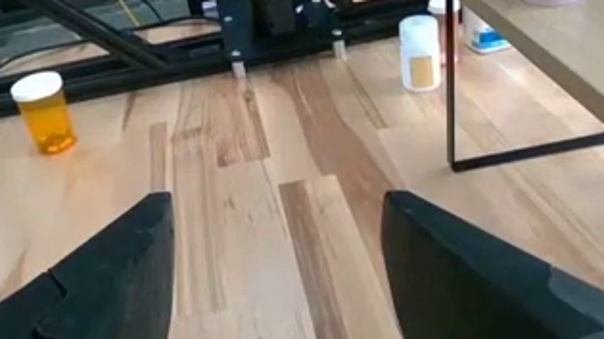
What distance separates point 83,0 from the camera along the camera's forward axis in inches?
38.64

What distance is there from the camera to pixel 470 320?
80mm

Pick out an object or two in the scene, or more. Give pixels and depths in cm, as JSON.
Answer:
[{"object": "orange bottle", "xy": [48, 113], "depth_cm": 54.9}]

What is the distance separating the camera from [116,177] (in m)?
0.525

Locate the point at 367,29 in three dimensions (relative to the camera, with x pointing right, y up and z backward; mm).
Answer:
(70, 154, -683)

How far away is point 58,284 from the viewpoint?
7.0cm

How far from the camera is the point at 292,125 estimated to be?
556 millimetres

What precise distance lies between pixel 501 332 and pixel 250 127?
1.633 ft

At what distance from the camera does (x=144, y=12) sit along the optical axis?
1.011 m

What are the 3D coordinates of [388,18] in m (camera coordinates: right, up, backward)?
(0.095, 0.170, -0.699)

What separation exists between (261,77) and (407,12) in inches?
7.38

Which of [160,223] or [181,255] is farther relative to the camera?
[181,255]

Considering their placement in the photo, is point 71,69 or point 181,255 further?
point 71,69

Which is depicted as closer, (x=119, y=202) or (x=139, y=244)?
(x=139, y=244)

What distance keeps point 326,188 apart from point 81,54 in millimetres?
421

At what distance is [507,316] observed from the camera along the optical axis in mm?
72

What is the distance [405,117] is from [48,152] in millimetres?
331

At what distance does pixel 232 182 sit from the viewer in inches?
19.49
